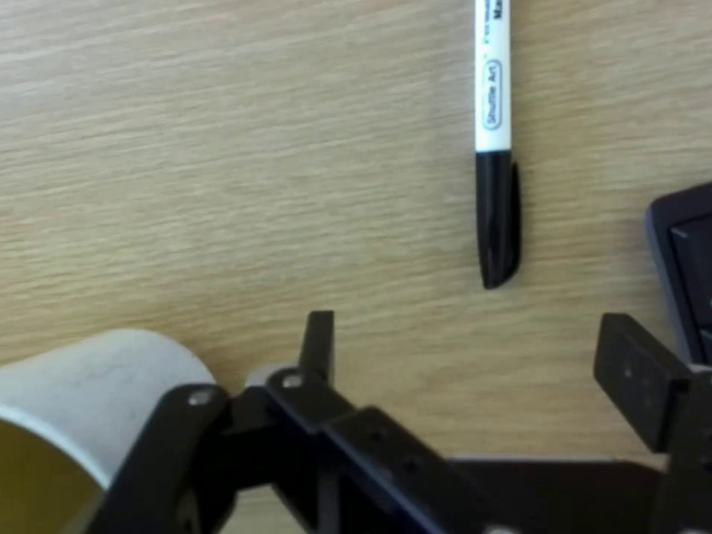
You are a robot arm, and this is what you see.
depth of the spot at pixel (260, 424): 0.112 metres
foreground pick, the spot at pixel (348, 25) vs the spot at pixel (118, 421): the spot at pixel (118, 421)
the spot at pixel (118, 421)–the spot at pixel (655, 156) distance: 0.200 metres
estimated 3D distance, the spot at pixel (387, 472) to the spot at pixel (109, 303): 0.196 metres
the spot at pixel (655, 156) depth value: 0.194 metres
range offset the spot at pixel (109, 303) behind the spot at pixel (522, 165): 0.040 metres
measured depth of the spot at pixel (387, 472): 0.083 metres
